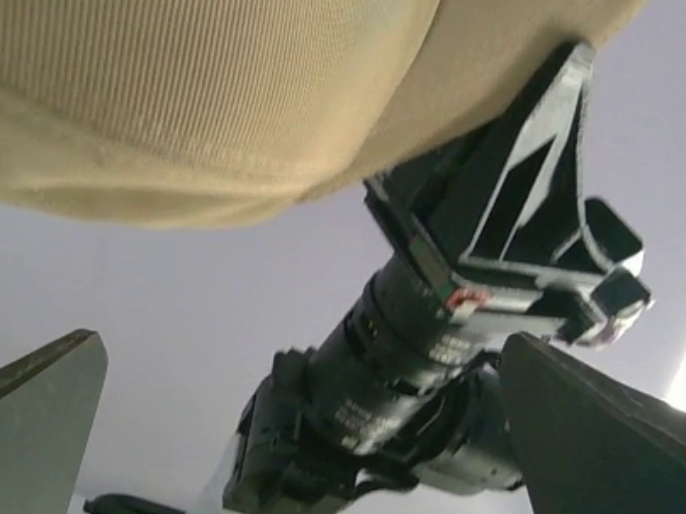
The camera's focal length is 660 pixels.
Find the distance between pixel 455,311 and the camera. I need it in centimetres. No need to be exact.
24
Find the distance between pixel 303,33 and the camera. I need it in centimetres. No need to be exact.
14
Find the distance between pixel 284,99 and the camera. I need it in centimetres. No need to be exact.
14
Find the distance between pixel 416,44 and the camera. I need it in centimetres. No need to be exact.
19
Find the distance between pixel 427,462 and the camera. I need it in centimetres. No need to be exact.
32
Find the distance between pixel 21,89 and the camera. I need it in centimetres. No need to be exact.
11
